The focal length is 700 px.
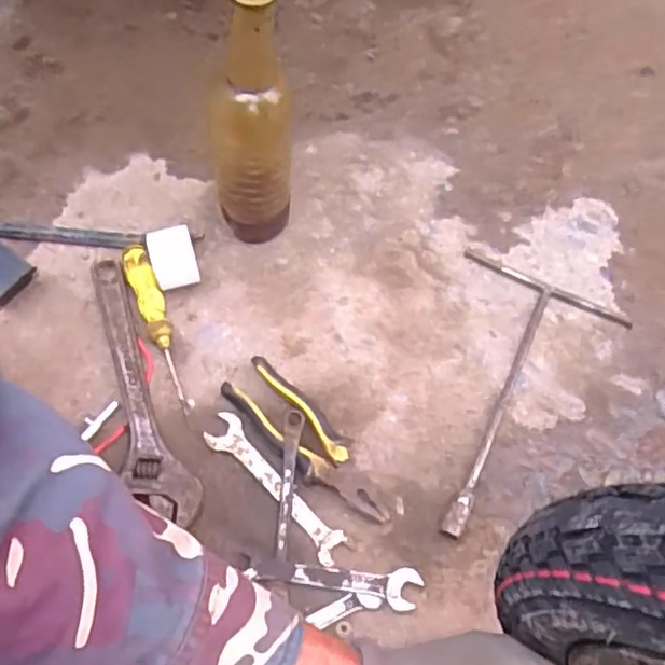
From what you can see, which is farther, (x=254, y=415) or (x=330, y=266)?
(x=330, y=266)

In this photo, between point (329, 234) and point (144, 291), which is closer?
point (144, 291)

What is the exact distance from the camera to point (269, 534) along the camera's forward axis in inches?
23.77

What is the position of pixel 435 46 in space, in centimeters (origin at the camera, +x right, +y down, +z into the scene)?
(12.4, -34.2, 86.5)

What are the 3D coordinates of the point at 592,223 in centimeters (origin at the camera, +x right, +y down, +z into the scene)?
(27.4, -11.4, 75.7)

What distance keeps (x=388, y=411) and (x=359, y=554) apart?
0.138 metres

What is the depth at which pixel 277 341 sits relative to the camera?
690 millimetres

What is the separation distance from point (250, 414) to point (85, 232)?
0.269 metres

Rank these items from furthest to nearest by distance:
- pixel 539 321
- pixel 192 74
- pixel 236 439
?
pixel 192 74 → pixel 539 321 → pixel 236 439

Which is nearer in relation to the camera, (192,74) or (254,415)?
(254,415)

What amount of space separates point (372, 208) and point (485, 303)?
0.523ft

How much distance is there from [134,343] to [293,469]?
20.2cm

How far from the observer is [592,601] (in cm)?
27.7

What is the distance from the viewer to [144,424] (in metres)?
0.637

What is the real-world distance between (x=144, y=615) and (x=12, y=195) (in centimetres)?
58.3

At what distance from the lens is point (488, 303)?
0.715 meters

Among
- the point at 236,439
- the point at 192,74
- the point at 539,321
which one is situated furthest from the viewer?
the point at 192,74

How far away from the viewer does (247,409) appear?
648 millimetres

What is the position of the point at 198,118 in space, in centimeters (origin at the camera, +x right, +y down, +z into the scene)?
(-15.0, -24.0, 79.0)

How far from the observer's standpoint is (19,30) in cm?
84.7

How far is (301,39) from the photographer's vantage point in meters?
0.870

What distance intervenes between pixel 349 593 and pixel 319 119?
529mm

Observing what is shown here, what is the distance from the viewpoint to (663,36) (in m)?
0.855
